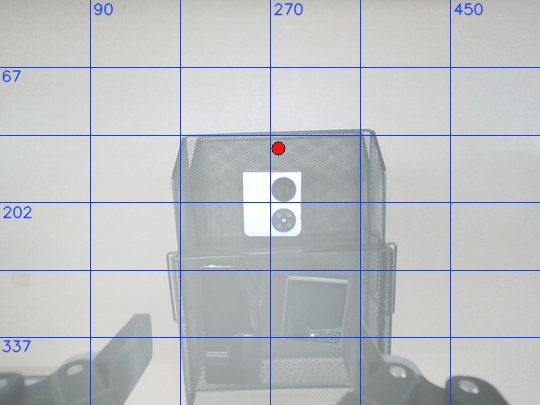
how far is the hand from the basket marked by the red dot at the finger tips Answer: 0.354 m
